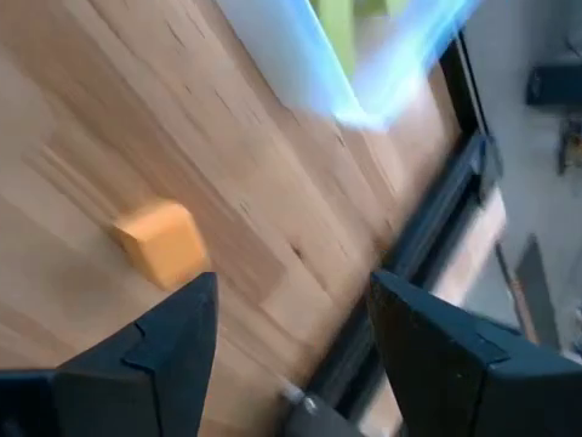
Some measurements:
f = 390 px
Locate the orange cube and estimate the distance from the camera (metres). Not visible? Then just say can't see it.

(160,243), 0.18 m

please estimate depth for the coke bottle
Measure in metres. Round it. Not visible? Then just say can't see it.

can't see it

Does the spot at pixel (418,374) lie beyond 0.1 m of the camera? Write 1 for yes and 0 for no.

0

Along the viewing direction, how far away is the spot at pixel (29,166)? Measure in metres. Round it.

0.17 m

